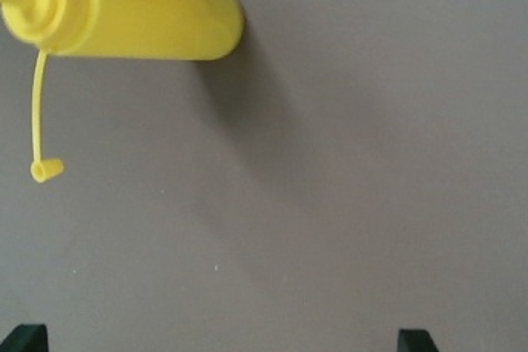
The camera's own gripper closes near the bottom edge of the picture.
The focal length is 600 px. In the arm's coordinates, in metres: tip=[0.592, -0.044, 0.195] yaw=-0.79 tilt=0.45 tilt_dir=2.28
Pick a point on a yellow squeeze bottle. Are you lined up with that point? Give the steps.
Yellow squeeze bottle: pixel (71, 0)
Where the gripper would land: (395, 201)
Gap right in the image: about -0.101 m
Gap up in the image: about 0.106 m
Image right, in the arm's axes = (cos(yaw), sin(yaw)) = (cos(-0.79), sin(-0.79)) = (0.704, -0.710)
Image up, in the arm's axes = (-sin(yaw), cos(yaw)) = (0.710, 0.704)
Move = gap right * image right + gap up * image up = -0.101 * (0.704, -0.710) + 0.106 * (0.710, 0.704) = (0.004, 0.146) m
Goal = tip + move = (0.592, -0.044) + (0.004, 0.146) = (0.596, 0.102) m
Length of the move = sqrt(0.004^2 + 0.146^2) = 0.146 m
Lined up (within 0.02 m)? 0.146 >= 0.02, so no
